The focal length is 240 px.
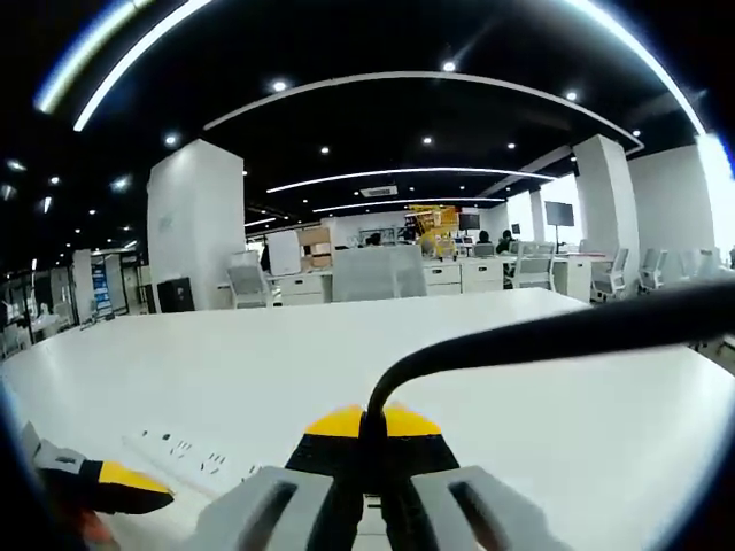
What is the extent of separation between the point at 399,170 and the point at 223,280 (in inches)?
151.15

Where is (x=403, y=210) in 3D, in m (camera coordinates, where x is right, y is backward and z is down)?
(0.731, -5.194, -1.811)

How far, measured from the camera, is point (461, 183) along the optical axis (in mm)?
4978

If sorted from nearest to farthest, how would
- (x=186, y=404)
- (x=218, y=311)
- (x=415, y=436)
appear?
(x=415, y=436)
(x=186, y=404)
(x=218, y=311)

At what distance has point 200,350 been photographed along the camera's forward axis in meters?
0.373

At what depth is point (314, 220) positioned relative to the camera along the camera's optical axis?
5213 mm

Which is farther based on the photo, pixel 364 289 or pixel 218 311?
pixel 364 289

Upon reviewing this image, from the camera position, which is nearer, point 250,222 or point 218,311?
point 218,311

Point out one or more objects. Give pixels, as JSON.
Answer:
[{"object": "power strip", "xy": [184, 449]}, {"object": "black cable", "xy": [540, 333]}]

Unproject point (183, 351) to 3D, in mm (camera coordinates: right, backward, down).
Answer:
(-370, -362, 119)

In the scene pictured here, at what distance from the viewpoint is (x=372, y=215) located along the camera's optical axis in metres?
5.263

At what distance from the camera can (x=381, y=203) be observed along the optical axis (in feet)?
16.664

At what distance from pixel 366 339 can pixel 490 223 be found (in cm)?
590.0

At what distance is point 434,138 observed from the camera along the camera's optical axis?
3460 millimetres

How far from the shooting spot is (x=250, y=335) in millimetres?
453

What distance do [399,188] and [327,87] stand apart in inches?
128.55

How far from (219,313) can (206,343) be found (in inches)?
12.49

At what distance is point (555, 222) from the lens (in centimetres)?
263.8
